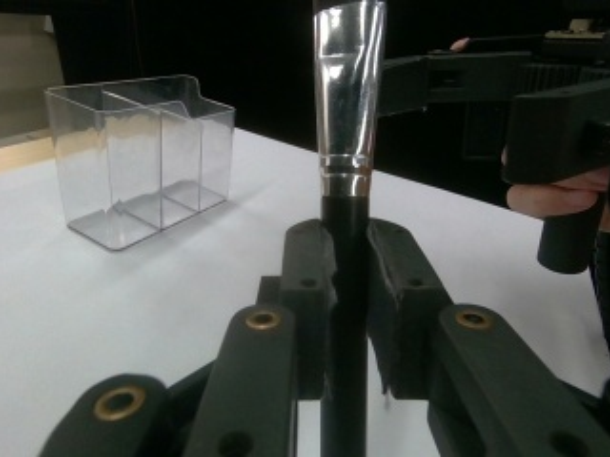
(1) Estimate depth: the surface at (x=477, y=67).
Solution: roughly 18.4 centimetres
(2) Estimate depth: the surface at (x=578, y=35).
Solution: roughly 16.2 centimetres
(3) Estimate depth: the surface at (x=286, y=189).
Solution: roughly 42.5 centimetres
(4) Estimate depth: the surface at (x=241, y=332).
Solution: roughly 6.4 centimetres
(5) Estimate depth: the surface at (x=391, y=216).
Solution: roughly 41.1 centimetres
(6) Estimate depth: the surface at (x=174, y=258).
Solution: roughly 29.5 centimetres
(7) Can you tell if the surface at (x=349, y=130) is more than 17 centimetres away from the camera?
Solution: no
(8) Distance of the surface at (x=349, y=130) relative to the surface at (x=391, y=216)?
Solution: roughly 33.6 centimetres
